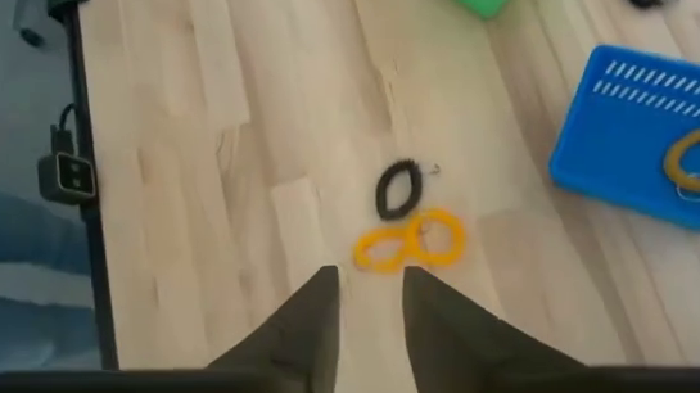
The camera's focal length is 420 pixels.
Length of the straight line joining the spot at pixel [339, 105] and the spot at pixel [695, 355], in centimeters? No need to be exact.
37cm.
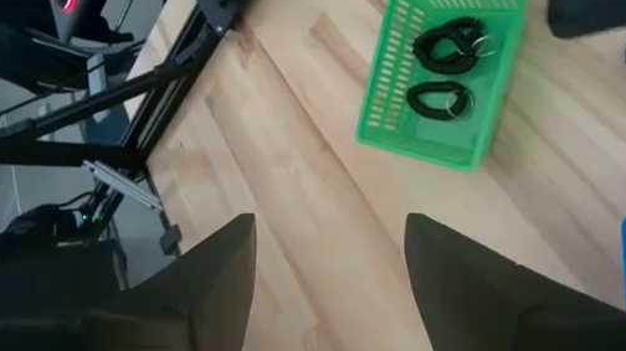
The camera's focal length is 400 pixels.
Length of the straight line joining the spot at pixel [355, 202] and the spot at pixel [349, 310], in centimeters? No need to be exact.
12cm.
